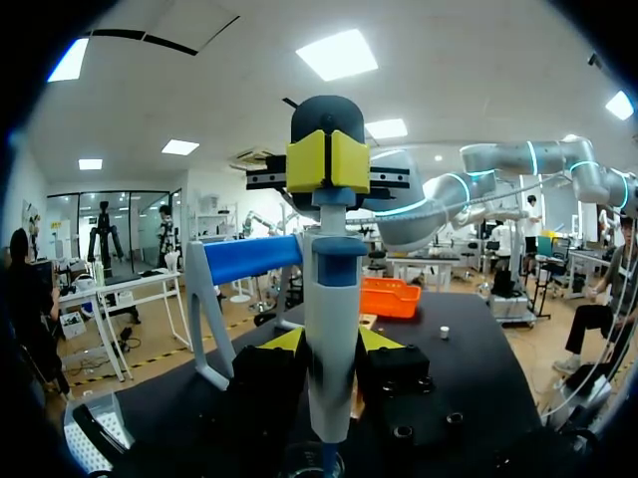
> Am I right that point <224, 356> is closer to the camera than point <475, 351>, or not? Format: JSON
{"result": true}
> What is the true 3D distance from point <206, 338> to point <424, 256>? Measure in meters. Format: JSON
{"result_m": 2.28}
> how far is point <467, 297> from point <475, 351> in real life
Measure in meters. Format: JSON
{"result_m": 0.41}
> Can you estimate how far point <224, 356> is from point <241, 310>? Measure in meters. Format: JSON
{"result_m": 2.61}
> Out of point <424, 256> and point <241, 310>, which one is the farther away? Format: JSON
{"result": "point <241, 310>"}
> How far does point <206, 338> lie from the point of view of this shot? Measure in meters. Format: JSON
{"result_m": 1.76}
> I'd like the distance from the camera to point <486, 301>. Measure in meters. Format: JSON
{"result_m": 1.85}
